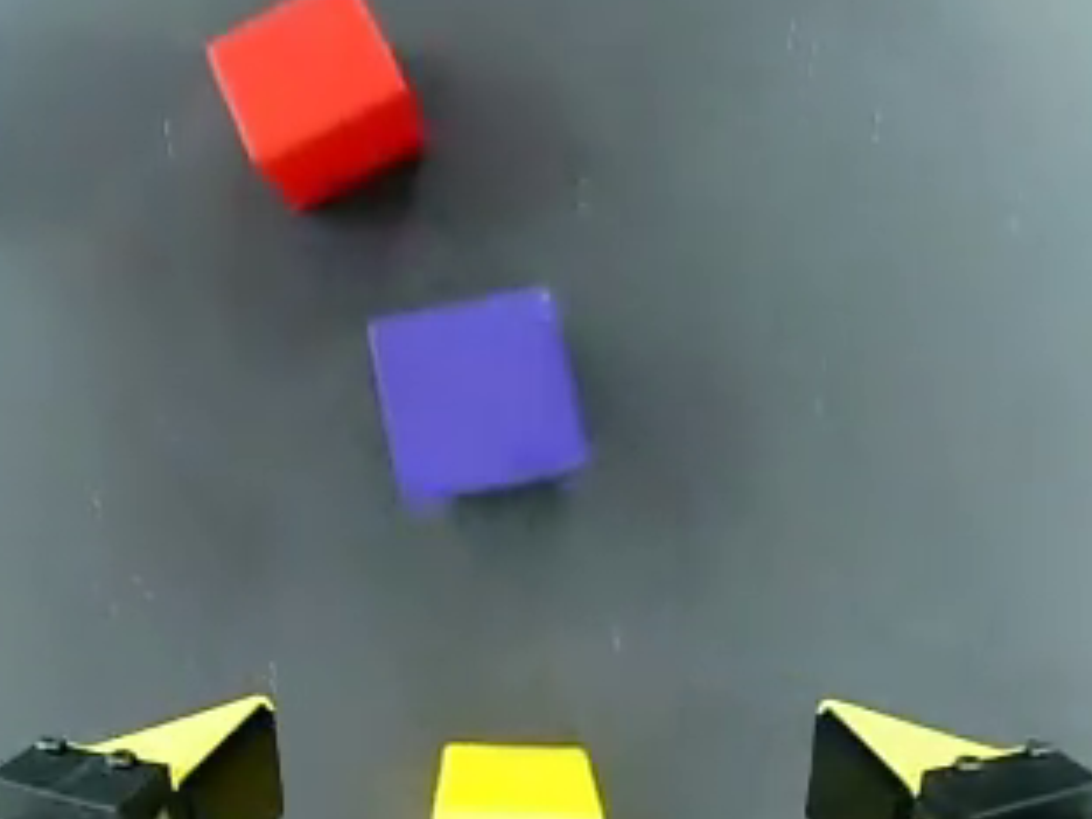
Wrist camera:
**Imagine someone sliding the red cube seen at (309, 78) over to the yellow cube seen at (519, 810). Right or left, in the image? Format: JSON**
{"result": "right"}

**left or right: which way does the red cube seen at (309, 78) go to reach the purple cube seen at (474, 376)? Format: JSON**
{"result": "right"}

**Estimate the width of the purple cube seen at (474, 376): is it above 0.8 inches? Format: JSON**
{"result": true}

